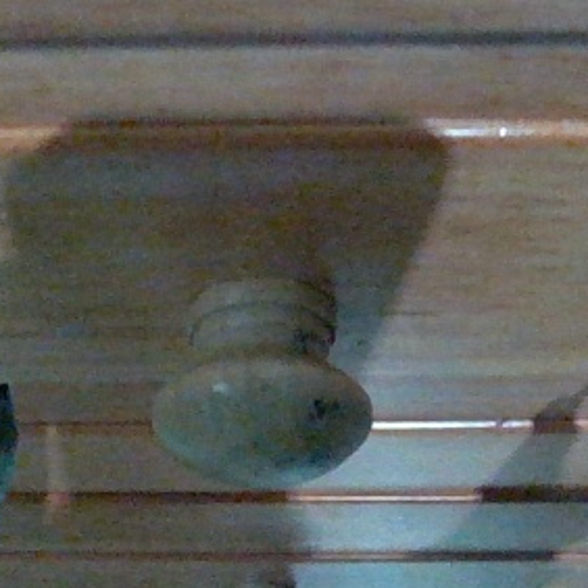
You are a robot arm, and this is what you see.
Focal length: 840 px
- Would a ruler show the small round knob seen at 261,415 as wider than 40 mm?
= no
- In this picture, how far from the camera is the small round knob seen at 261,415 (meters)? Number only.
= 0.084
